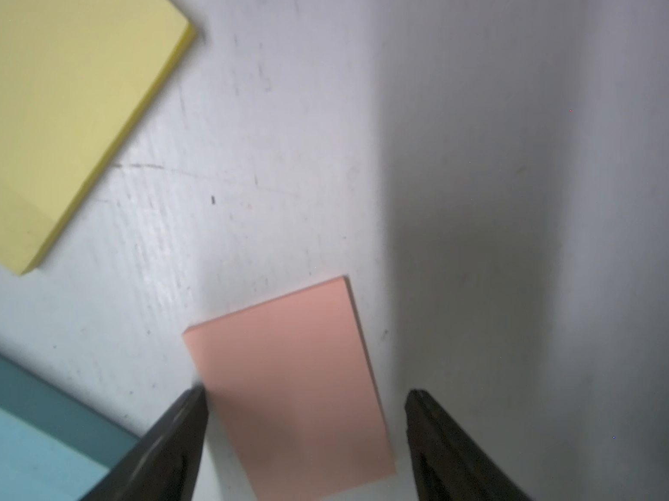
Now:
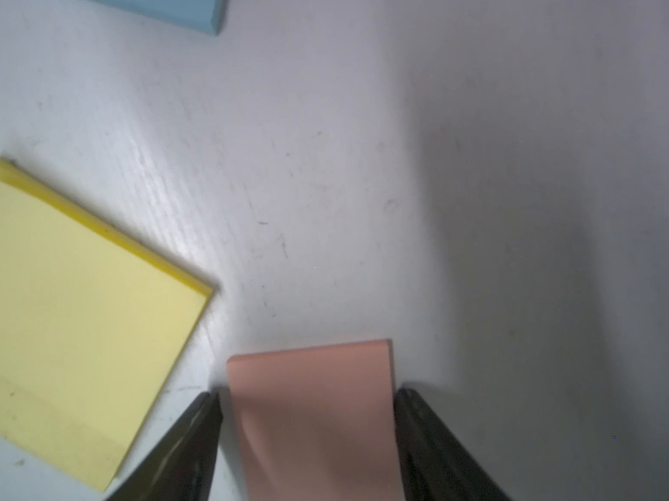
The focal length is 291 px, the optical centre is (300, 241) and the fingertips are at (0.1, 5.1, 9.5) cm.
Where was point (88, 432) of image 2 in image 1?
[4, 194]
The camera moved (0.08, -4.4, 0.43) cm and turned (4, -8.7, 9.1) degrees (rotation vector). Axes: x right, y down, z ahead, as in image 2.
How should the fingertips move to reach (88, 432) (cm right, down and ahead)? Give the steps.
Match in image 1: (4, 194)
Lens distortion: small, but non-square pixels can throw off triangulation
Depth ≈ 8.1 cm
Right of the camera ≈ -6.0 cm
Down from the camera ≈ 5.0 cm
From the fingertips = (right, down, depth) − fingertips = (-6.0, 5.0, 8.1) − (0.1, 5.1, 9.5) = (-6.1, -0.1, -1.4) cm
If I closed now, would that point be between the fingertips? no
